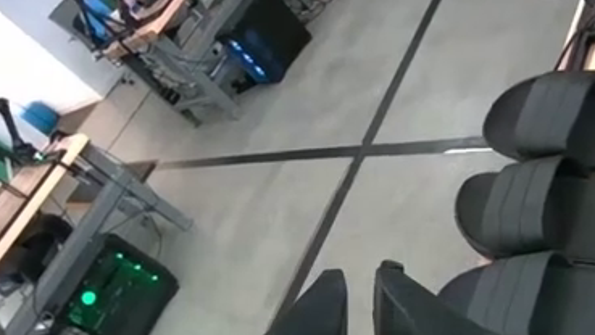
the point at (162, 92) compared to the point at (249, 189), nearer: the point at (249, 189)
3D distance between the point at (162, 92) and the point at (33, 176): 4.7ft
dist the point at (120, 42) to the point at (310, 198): 6.3ft
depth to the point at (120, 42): 12.0ft
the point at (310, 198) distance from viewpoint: 8.6ft
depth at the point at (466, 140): 7.1ft
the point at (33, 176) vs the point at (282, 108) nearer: the point at (33, 176)
